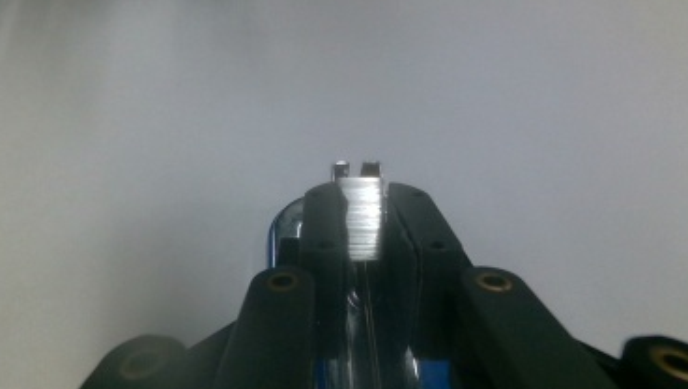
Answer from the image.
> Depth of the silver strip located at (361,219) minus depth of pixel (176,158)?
Looks like -6.9 centimeters.
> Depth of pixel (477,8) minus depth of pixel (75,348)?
Looks like 10.2 centimeters.
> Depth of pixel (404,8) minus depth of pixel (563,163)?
Looks like 5.0 centimeters.
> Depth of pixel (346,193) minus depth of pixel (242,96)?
Looks like -8.7 centimeters.
